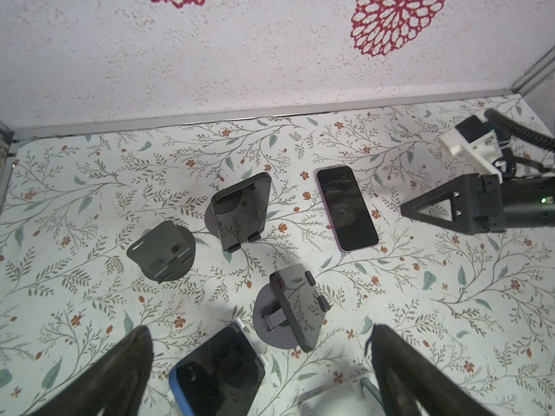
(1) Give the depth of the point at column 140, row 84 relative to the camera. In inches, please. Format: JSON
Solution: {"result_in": 16.1}
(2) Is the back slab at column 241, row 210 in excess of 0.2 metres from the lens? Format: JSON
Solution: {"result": true}
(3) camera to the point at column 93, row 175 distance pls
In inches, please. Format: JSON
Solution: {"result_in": 15.2}
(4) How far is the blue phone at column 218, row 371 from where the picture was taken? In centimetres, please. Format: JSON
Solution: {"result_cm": 21.7}
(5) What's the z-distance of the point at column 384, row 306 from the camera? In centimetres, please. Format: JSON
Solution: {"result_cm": 36.6}
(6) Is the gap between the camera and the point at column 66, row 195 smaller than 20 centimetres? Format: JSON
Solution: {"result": false}
